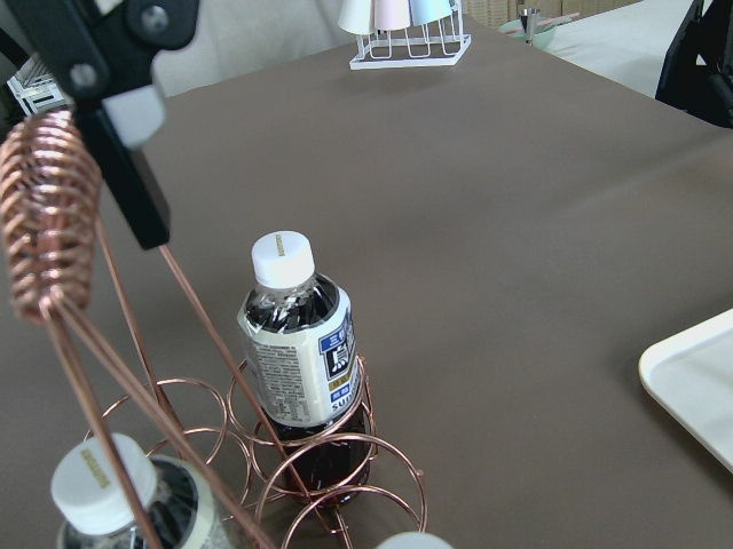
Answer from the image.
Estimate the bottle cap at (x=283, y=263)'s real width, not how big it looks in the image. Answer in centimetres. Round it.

I'd estimate 3 cm.

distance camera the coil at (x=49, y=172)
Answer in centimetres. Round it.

Around 13 cm.

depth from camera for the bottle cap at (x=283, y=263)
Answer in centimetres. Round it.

Around 26 cm.

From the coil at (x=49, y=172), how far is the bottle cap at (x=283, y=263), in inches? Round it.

They're about 5 in apart.

